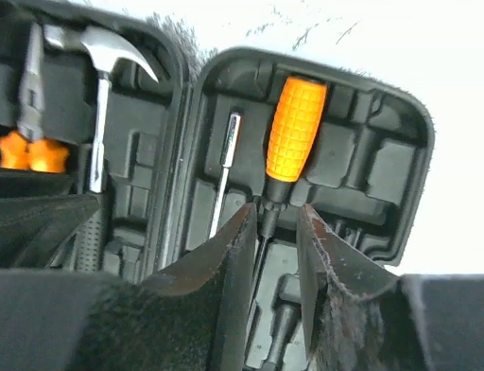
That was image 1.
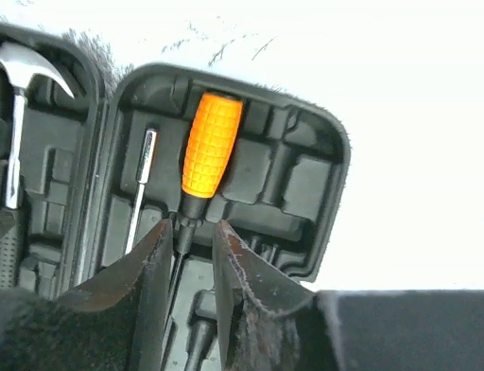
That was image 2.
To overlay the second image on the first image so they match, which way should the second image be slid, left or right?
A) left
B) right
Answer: B) right
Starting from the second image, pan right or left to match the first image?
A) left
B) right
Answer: A) left
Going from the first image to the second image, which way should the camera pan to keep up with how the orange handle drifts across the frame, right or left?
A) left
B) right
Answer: A) left
